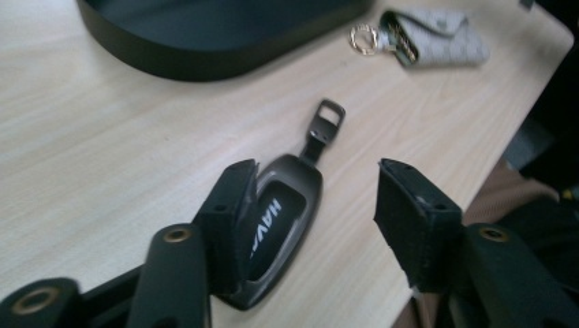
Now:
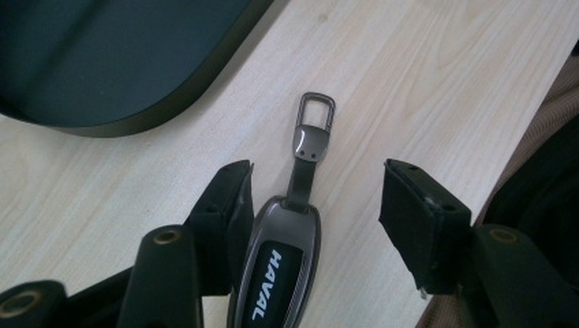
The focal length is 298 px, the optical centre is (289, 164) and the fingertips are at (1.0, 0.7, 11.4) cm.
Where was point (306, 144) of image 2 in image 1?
[320, 128]
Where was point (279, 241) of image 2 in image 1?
[286, 183]
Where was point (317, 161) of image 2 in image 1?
[326, 145]
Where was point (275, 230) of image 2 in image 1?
[283, 176]
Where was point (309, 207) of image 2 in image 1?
[315, 169]
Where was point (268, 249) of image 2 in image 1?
[271, 194]
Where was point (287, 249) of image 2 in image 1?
[289, 198]
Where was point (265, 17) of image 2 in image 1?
[304, 48]
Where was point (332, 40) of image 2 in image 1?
[348, 77]
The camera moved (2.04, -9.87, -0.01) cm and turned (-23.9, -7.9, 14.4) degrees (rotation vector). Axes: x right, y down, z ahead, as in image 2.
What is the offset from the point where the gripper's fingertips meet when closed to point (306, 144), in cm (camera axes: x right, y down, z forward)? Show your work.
Same point in image 1: (320, 128)
Lens distortion: small
With the camera's turn undone = (320, 128) rotated by (23.9, 7.9, -14.4) degrees = (342, -29)
Disparity in y = -29 - 144 = -173 px
Pixels from centre = -29 - 164 = -193 px
Depth = (focal length · move down - pixels from centre · move ahead) / disparity = (298 · (-9.87) - (-193) · (-0.01)) / (-173) = (-2941.26 - 1.93) / (-173) = -2943.19 / (-173) = 17.0 cm
Right of the camera = (x - centre x) · depth / focal length = (306 - 289) · 17.0 / 298 = 1.0 cm
Down from the camera = (y - centre y) · depth / focal length = (144 - 164) · 17.0 / 298 = -1.1 cm
From the fingertips = (right, down, depth) - fingertips = (1.0, -1.1, 17.0) - (1.0, 0.7, 11.4) = (0.0, -1.8, 5.6) cm
Is that point where the fingertips would close? no
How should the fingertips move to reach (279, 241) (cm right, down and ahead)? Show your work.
Same point in image 1: (286, 183)
Lens distortion: small
With the camera's turn undone = (286, 183) rotated by (23.9, 7.9, -14.4) degrees = (317, 50)
Disparity in y = 50 - 241 = -191 px
Pixels from centre = 50 - 164 = -114 px
Depth = (focal length · move down - pixels from centre · move ahead) / disparity = (298 · (-9.87) - (-114) · (-0.01)) / (-191) = (-2941.26 - 1.14) / (-191) = -2942.4 / (-191) = 15.4 cm
Right of the camera = (x - centre x) · depth / focal length = (279 - 289) · 15.4 / 298 = -0.5 cm
Down from the camera = (y - centre y) · depth / focal length = (241 - 164) · 15.4 / 298 = 4.0 cm
From the fingertips = (right, down, depth) - fingertips = (-0.5, 4.0, 15.4) - (1.0, 0.7, 11.4) = (-1.5, 3.3, 4.0) cm
Is that point where the fingertips would close? no
